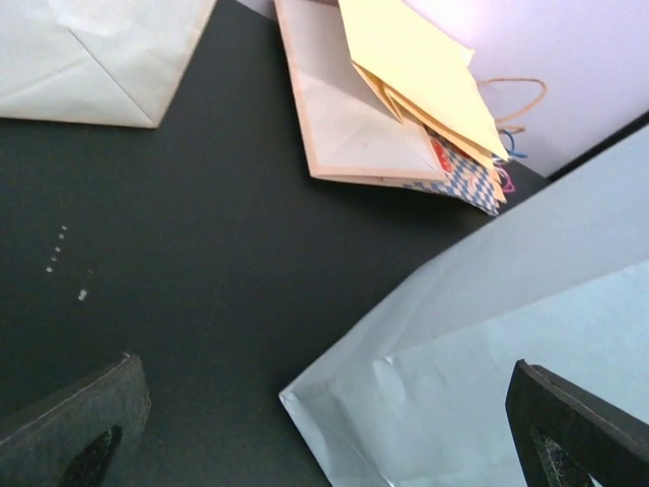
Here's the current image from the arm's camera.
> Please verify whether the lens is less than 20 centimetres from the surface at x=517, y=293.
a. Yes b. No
a. Yes
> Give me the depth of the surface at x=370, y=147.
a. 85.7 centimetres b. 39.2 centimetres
b. 39.2 centimetres
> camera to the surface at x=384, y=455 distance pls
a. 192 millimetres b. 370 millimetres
a. 192 millimetres
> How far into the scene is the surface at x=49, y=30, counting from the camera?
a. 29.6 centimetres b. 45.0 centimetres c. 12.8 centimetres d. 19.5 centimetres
d. 19.5 centimetres
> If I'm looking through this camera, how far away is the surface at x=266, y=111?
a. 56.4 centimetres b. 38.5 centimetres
b. 38.5 centimetres
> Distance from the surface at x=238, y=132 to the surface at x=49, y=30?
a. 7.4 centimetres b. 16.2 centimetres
b. 16.2 centimetres
